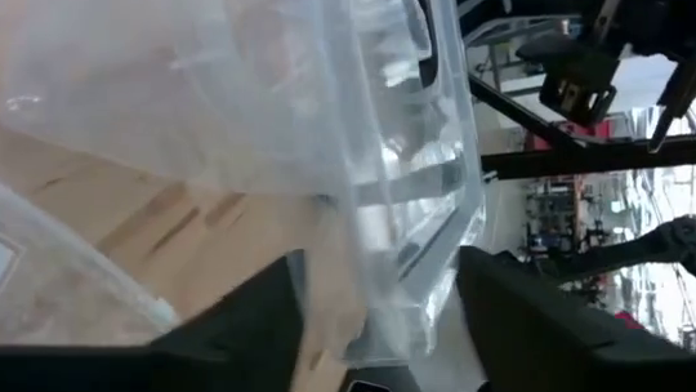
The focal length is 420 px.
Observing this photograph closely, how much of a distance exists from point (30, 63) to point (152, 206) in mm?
97

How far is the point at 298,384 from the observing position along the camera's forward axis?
0.372 metres

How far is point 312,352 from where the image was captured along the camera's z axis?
1.302 feet

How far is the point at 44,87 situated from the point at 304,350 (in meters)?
0.289

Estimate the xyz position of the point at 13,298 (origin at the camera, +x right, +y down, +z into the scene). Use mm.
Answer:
(-153, 47, 186)

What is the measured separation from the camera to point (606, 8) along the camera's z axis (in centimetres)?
30.1

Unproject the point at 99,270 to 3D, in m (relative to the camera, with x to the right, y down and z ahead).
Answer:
(-0.134, 0.040, 0.222)

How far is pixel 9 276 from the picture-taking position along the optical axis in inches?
7.28

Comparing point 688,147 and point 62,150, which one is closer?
point 62,150

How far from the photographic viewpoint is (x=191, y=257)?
27.7cm

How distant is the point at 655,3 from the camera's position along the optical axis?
291 millimetres

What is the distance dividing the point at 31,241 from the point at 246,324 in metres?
0.186

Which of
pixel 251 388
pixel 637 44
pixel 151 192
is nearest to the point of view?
pixel 251 388

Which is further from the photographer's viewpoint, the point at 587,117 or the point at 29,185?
the point at 587,117

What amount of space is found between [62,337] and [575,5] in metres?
0.393

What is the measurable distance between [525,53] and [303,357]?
1.039ft

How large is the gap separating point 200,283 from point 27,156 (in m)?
0.129

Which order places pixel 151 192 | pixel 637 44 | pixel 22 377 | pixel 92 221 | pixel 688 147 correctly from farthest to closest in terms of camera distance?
1. pixel 688 147
2. pixel 637 44
3. pixel 151 192
4. pixel 92 221
5. pixel 22 377

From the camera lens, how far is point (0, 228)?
0.183m

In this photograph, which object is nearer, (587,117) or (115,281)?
(115,281)

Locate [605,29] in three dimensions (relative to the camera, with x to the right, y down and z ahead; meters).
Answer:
(0.189, -0.123, 0.307)

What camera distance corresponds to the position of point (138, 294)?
0.241 m

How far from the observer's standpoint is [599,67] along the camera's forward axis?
0.313m
